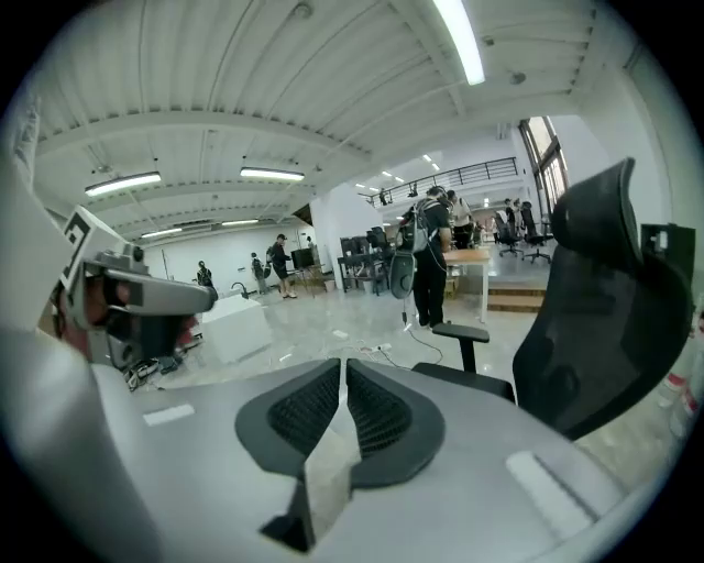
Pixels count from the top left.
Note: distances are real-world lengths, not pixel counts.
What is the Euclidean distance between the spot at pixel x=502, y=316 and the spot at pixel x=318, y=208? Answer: They're about 4.84 metres apart.
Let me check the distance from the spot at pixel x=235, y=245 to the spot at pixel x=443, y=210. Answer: approx 6.21 metres
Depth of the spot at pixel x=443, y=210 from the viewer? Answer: Close to 1.36 metres.
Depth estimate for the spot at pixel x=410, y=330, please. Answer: Roughly 1.83 metres from the viewpoint.
